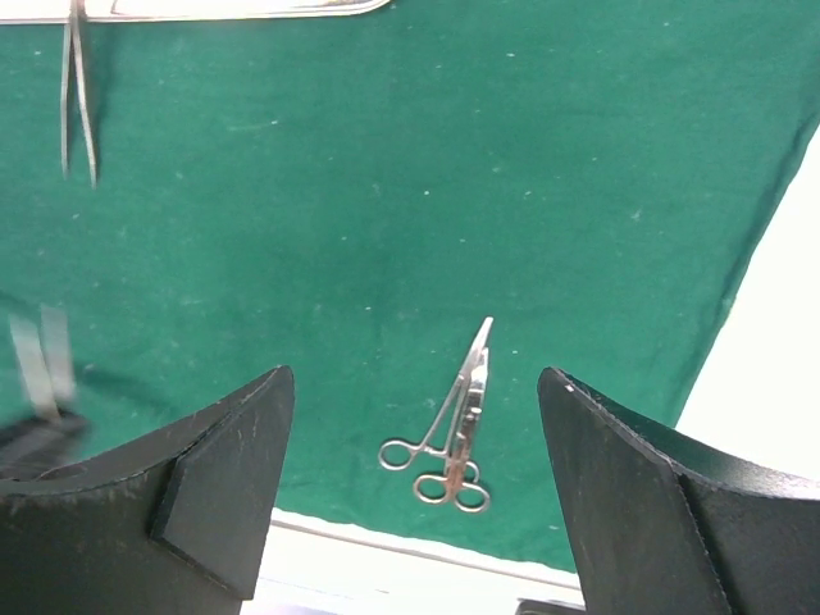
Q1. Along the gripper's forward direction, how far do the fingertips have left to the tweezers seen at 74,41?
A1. It's 0.173 metres.

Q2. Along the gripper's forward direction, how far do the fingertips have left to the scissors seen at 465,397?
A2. It's 0.079 metres.

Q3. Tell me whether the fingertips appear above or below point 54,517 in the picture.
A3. The fingertips appear above point 54,517 in the picture.

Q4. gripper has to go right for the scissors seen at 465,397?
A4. Yes

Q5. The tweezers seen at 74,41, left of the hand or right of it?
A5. My answer: left.

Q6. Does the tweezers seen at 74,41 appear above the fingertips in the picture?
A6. Yes.

